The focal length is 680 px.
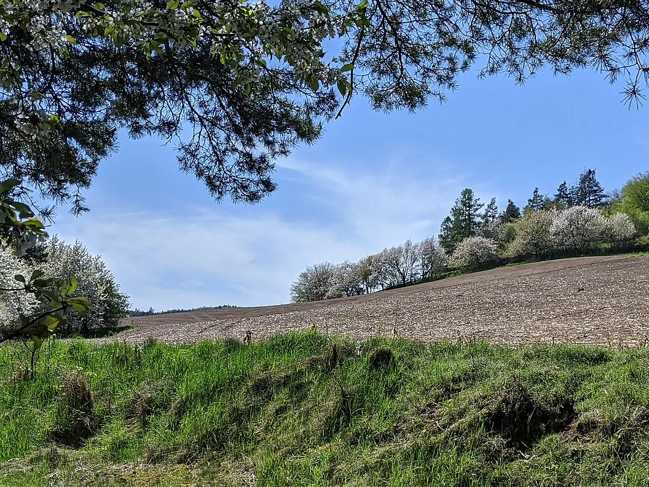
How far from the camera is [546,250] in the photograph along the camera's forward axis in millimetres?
40807

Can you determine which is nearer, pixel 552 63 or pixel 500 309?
pixel 552 63

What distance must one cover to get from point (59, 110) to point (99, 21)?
2422mm

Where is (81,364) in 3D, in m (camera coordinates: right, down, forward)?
(-4.63, 2.35, 12.87)

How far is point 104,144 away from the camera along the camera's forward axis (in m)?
7.31

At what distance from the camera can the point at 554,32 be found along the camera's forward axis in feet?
18.8

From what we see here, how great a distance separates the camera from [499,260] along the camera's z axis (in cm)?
4219

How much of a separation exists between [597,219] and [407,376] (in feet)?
119

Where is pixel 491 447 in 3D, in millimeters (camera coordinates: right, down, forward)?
(1751, 2140, 6808)

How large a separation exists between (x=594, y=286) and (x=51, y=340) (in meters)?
14.2

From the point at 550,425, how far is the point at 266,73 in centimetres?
450

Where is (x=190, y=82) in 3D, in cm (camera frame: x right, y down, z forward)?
(-131, -154, 690)

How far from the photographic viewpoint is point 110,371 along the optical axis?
12.2 m

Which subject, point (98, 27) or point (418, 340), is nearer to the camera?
point (98, 27)

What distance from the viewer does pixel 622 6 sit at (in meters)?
5.26

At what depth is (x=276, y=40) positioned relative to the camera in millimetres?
3976

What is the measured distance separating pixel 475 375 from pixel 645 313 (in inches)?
218

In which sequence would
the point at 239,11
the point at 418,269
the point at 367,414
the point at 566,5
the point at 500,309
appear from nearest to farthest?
the point at 239,11 → the point at 566,5 → the point at 367,414 → the point at 500,309 → the point at 418,269

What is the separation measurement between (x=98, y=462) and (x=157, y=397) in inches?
58.4

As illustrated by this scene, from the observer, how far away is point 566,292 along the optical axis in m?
17.9

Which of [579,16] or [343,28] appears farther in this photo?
[579,16]

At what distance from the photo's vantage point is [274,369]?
33.4 ft

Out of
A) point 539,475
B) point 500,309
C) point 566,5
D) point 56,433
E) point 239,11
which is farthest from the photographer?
point 500,309
